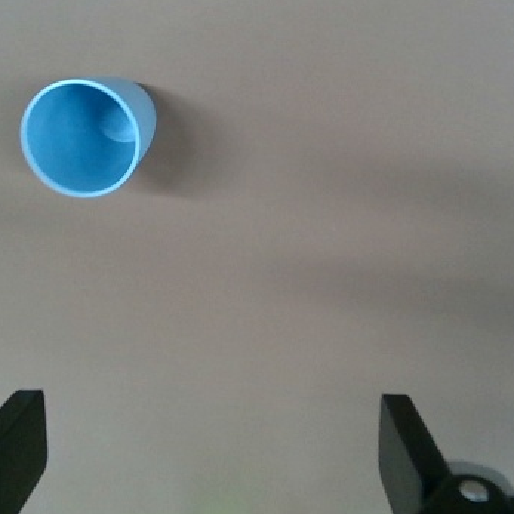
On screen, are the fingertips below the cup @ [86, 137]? yes
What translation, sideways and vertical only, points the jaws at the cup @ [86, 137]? left: 122 mm, up: 74 mm
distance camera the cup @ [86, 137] 461 mm
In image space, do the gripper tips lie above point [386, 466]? yes
